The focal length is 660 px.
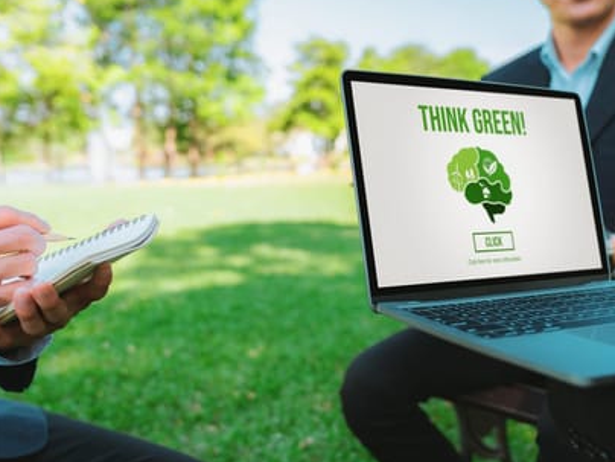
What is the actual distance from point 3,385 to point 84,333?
396cm

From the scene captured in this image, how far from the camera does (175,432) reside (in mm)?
3443

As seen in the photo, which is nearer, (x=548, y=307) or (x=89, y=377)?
(x=548, y=307)

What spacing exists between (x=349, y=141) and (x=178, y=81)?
104 feet

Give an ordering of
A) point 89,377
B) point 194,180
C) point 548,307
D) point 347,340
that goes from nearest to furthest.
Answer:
point 548,307 < point 89,377 < point 347,340 < point 194,180

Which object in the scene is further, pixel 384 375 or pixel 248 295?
pixel 248 295

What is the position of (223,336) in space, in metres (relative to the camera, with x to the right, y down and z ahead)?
(-0.65, 0.81, 5.15)

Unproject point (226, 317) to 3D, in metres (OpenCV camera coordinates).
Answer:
(-0.70, 0.75, 5.70)

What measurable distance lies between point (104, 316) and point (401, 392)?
4295 millimetres

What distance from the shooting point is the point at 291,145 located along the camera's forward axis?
160 feet

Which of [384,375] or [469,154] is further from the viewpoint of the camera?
[384,375]

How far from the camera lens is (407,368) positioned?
81.3 inches

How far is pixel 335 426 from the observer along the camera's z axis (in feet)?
11.5

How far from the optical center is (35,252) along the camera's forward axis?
3.59ft

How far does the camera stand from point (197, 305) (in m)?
6.14

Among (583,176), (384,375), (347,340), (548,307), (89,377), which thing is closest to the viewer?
(548,307)

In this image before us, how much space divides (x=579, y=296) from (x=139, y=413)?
2773 mm

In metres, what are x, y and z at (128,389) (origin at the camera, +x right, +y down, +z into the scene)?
(-1.08, 0.95, 4.02)

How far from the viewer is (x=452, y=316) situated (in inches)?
50.0

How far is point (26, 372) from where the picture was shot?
5.06 feet

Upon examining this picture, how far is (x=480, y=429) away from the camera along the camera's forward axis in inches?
102

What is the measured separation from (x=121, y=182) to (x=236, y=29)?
9482mm

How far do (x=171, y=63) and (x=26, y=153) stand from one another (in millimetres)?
12990
